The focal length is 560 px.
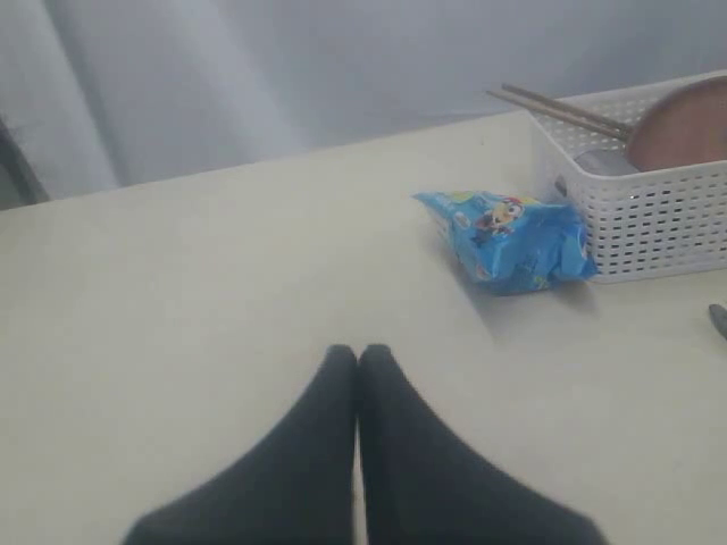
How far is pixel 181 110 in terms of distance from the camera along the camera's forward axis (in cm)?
80.1

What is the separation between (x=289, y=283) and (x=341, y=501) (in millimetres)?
427

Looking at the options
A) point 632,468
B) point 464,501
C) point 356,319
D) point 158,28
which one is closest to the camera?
point 464,501

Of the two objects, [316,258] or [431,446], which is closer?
[431,446]

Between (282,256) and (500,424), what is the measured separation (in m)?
0.265

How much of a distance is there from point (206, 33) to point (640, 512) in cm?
69.9

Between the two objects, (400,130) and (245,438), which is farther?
(400,130)

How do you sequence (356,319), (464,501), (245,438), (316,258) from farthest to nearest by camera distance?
(316,258) > (356,319) > (245,438) > (464,501)

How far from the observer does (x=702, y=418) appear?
12.39 inches

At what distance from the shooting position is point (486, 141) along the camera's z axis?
2.227 feet

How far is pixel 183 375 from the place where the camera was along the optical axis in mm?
404

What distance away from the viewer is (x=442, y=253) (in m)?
0.488

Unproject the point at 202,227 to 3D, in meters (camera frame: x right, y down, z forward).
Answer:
(-0.167, -0.021, 0.591)

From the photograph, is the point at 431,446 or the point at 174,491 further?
the point at 174,491

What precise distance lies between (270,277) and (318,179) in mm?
193

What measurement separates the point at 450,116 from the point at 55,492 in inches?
25.89

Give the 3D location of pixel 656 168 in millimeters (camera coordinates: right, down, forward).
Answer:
(214, -57, 410)

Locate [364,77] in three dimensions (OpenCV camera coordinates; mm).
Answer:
(4, -233, 770)

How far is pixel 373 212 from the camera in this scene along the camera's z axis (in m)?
0.566

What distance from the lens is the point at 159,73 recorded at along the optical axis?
0.767m

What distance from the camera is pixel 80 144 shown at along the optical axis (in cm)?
85.7

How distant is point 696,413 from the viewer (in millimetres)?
318
